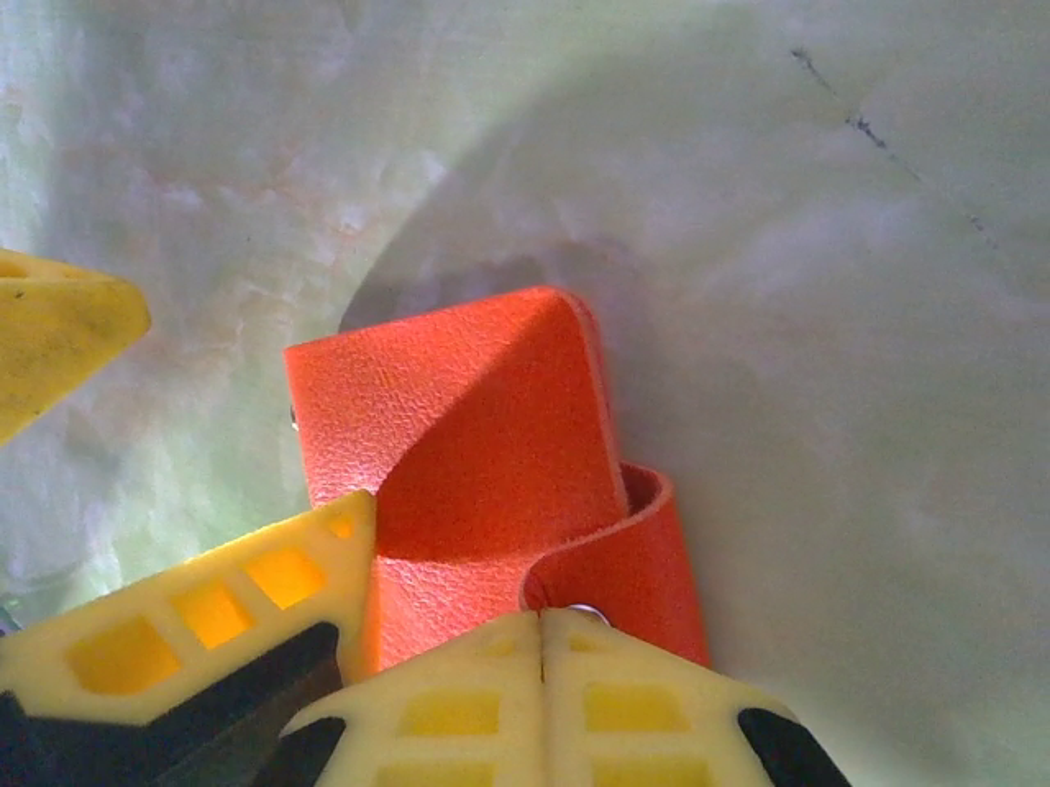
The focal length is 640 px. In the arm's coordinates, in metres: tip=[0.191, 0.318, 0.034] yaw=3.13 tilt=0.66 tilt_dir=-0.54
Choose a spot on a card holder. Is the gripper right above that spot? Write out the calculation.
Card holder: pixel (478, 443)
Where the gripper would land: (611, 589)
Gap right in the image ≈ -0.018 m
Gap up in the image ≈ 0.027 m
Image right, in the arm's axes = (cos(yaw), sin(yaw)) = (cos(3.13), sin(3.13)) = (-1.000, 0.012)
Image up, in the arm's axes = (-sin(yaw), cos(yaw)) = (-0.012, -1.000)
Move = gap right × image right + gap up × image up = -0.018 × (-1.000, 0.012) + 0.027 × (-0.012, -1.000) = (0.018, -0.027) m
New position = tip + move = (0.191, 0.318) + (0.018, -0.027) = (0.209, 0.291) m
Distance to move = √(0.018² + (-0.027)²) = 0.032 m
Lined up (within 0.02 m)? 0.032 ≥ 0.02, so no
